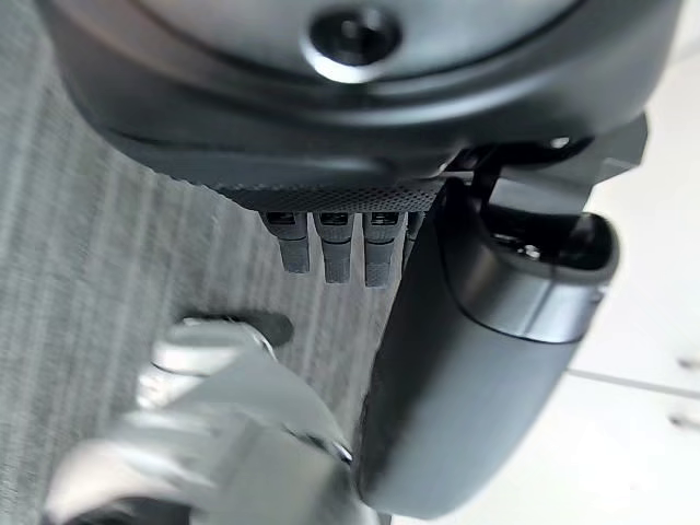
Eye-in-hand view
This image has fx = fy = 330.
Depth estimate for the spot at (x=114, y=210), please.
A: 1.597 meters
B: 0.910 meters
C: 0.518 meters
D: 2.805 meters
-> C
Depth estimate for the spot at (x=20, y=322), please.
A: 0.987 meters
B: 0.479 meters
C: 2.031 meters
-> B
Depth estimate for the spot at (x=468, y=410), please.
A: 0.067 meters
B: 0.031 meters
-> A
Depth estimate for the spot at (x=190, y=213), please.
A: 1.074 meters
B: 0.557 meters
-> B
